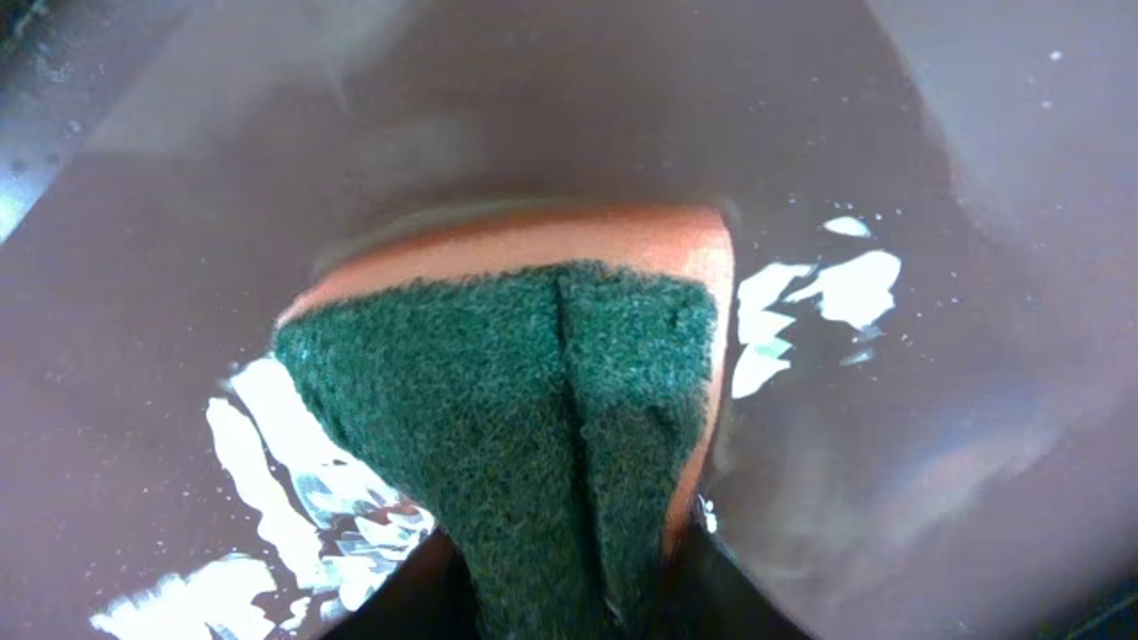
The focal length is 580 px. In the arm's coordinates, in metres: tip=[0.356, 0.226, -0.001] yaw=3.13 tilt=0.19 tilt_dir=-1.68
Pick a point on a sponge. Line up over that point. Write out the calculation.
Sponge: at (516, 409)
Where the gripper would land: (564, 518)
Error right in the picture ≈ -0.006 m
Error up in the picture ≈ 0.031 m
Picture right, in the arm's axes = (cos(yaw), sin(yaw)) = (cos(3.13), sin(3.13)) = (-1.000, 0.012)
Picture up, in the arm's axes = (-sin(yaw), cos(yaw)) = (-0.012, -1.000)
Move = error right × picture right + error up × picture up = -0.006 × (-1.000, 0.012) + 0.031 × (-0.012, -1.000) = (0.006, -0.031) m
Target = tip + move = (0.356, 0.226) + (0.006, -0.031) = (0.362, 0.195) m
Distance to move = √(0.006² + (-0.031)²) = 0.032 m
Lined up already (within 0.02 m)? 0.032 ≥ 0.02, so no
